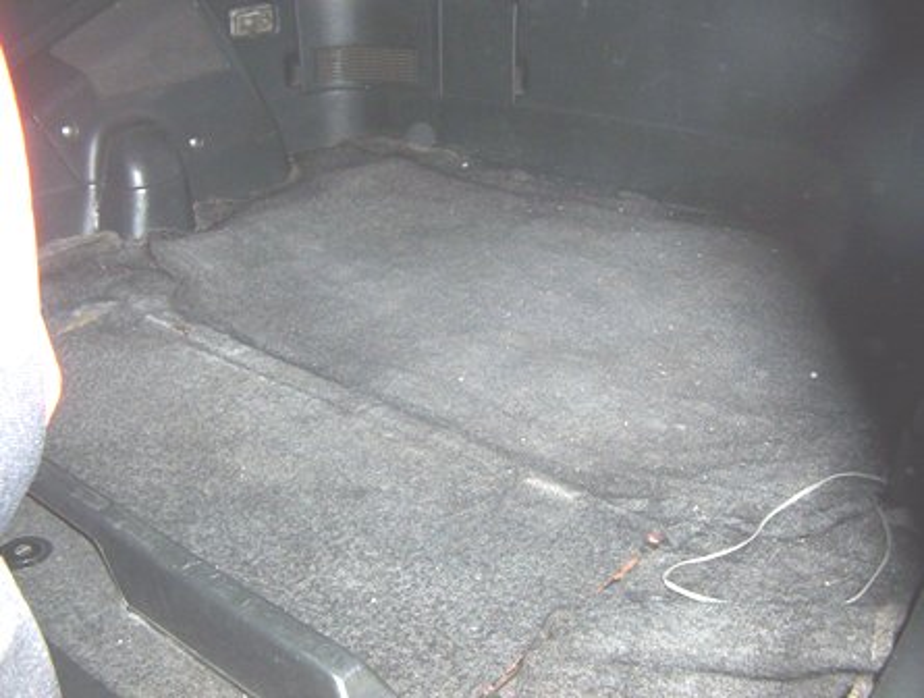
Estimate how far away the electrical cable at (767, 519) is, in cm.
80.5
